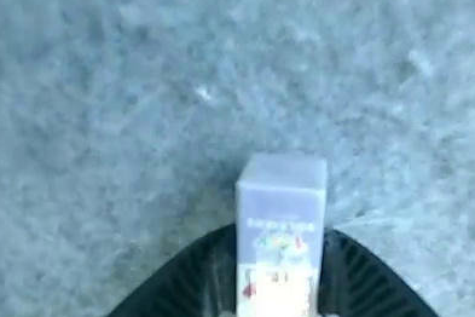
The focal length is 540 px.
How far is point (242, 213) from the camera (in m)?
0.106
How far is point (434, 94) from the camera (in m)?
0.124
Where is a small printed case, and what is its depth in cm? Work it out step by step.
Position in the image: (283, 195)
Endpoints: (237, 291), (317, 291)
Size in pixels = 317 − 237 = 80 px
Physical size ≈ 1.6 cm
Depth = focal length × physical size / size in pixels = 540 × 1.6 / 80 = 10.8 cm
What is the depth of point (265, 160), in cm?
11.5
